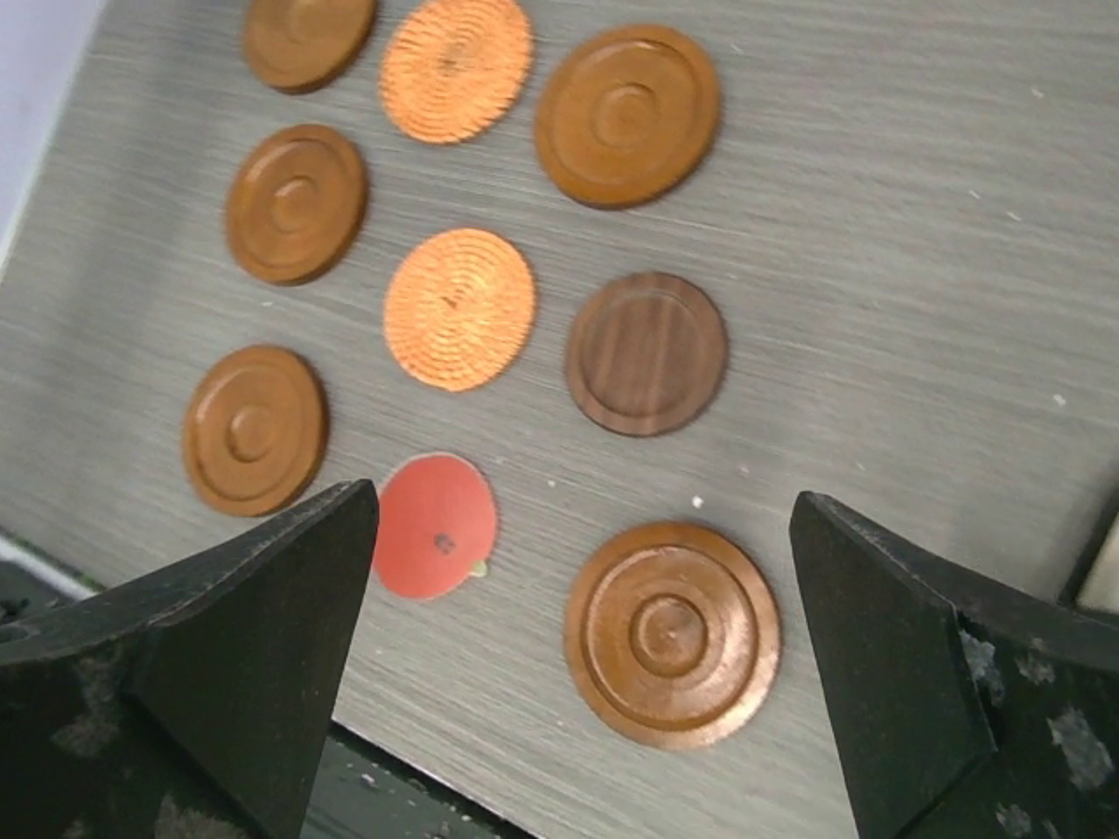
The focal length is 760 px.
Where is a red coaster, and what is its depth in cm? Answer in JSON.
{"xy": [436, 532], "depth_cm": 43.1}
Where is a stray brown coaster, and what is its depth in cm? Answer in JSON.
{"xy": [672, 651], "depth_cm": 37.2}
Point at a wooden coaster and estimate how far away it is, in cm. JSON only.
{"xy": [455, 62], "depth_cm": 47.7}
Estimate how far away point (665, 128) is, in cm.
41.8
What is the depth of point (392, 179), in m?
0.484
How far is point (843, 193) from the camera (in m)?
0.389
